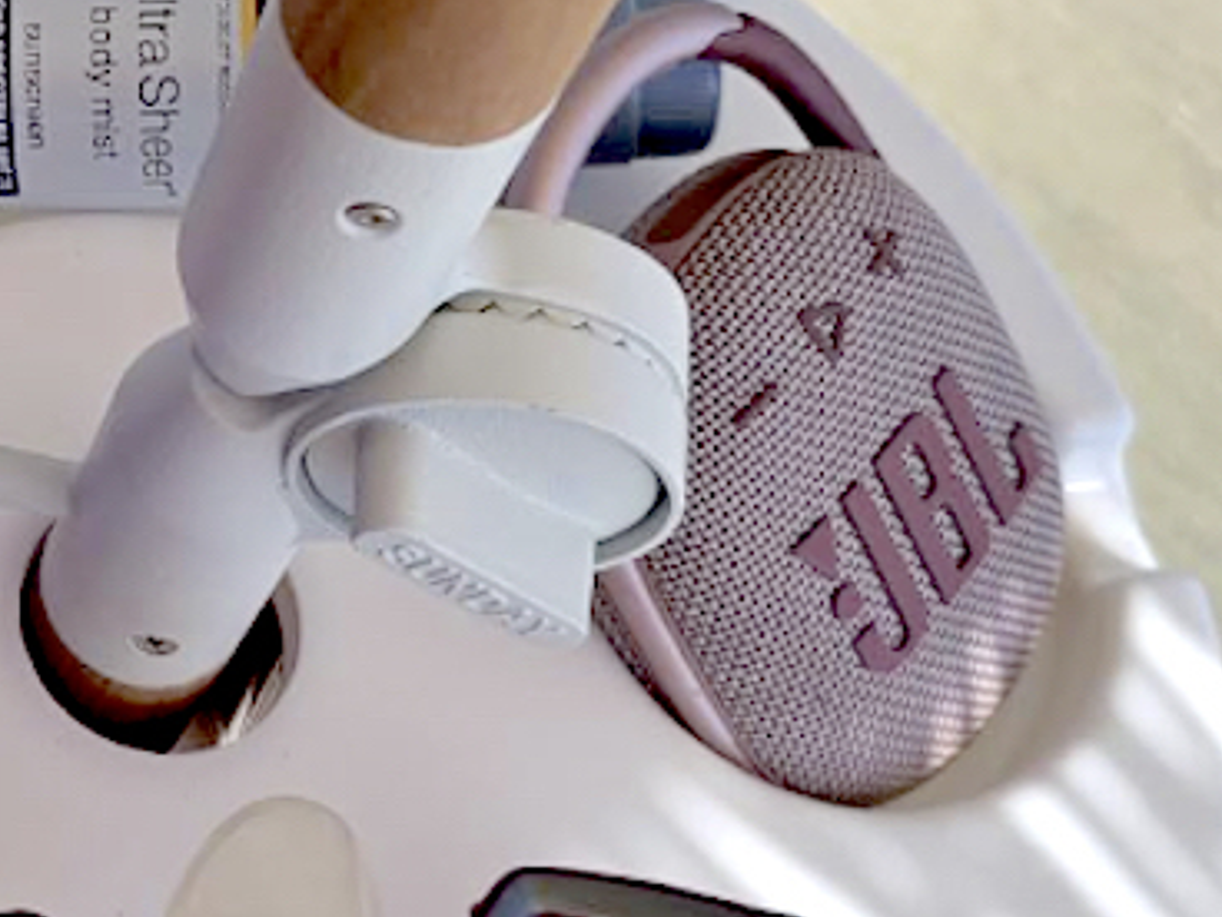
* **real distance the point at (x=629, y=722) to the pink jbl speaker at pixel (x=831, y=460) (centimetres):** 4.4
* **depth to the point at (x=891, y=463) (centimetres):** 56.4
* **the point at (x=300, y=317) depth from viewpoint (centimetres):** 44.9
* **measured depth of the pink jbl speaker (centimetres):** 55.8
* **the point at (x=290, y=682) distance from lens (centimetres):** 55.0
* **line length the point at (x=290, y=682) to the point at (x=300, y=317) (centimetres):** 11.0
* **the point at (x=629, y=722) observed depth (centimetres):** 55.7
